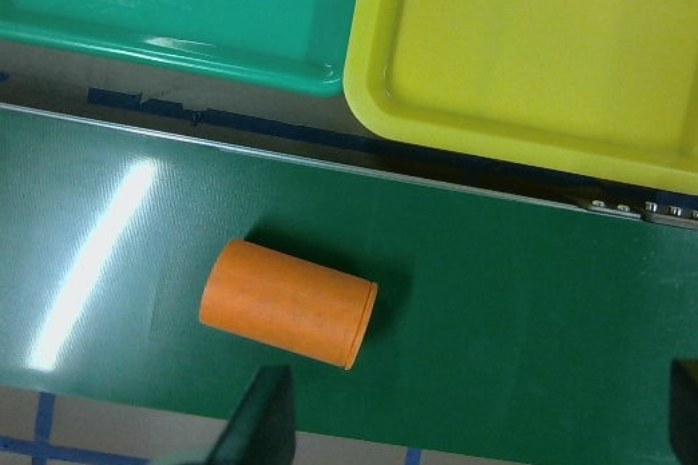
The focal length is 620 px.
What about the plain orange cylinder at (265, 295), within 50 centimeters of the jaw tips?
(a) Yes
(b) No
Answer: a
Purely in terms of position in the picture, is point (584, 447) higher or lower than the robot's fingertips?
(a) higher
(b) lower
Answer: b
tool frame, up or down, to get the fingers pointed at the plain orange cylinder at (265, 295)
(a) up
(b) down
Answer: b
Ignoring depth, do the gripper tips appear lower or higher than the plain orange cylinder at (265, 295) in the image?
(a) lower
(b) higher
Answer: a
